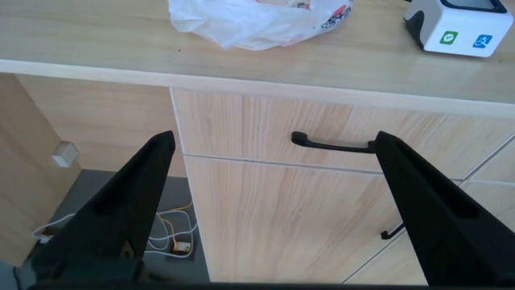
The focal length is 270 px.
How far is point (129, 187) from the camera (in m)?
0.092
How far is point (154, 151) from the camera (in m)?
0.110
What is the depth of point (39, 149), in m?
1.024
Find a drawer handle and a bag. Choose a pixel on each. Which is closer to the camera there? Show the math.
Drawer handle: pixel (301, 140), depth: about 35.0 cm
Bag: pixel (249, 24), depth: about 28.5 cm
Depths: 28.5 < 35.0
Closer: bag
